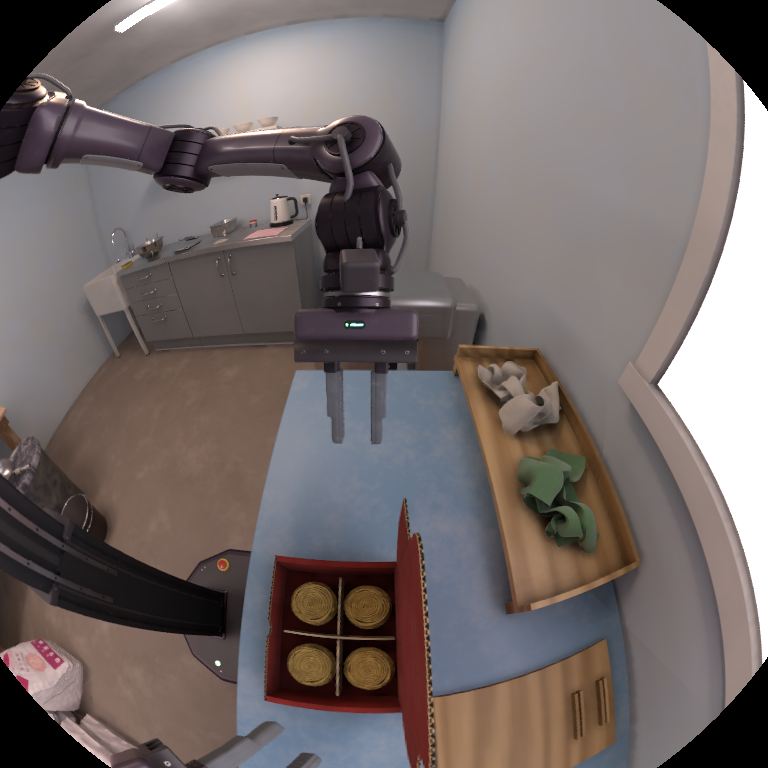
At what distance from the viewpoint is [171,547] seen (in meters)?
0.938

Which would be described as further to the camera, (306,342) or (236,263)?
(236,263)

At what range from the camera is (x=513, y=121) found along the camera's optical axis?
57.0cm

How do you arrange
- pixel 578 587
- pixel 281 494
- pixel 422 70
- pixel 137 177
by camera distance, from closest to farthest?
pixel 578 587 → pixel 281 494 → pixel 422 70 → pixel 137 177

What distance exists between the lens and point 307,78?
3.604 feet

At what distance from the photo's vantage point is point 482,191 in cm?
94.4

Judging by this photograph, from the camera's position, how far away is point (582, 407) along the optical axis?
49.8cm

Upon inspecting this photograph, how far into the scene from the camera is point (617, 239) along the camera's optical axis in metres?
0.345

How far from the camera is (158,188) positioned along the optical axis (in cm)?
148.0

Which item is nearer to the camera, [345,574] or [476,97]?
[345,574]

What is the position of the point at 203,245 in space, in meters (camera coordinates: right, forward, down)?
(-1.251, 1.528, -0.960)

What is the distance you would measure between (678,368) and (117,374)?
10.886ft

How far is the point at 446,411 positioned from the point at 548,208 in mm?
586

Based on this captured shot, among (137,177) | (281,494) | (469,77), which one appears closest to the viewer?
(281,494)

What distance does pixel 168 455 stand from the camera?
1.318m

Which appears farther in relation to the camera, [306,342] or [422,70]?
[422,70]

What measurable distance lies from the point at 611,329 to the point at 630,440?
205 millimetres

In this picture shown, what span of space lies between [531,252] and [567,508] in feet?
2.184

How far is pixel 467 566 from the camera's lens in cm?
37.0

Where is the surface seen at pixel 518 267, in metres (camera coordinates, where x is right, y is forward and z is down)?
(0.414, 0.756, -0.358)

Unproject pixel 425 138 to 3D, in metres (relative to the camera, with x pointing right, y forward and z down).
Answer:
(0.296, 1.481, -1.754)

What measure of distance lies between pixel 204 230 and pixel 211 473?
1980 millimetres

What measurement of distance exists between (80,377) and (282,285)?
2367mm
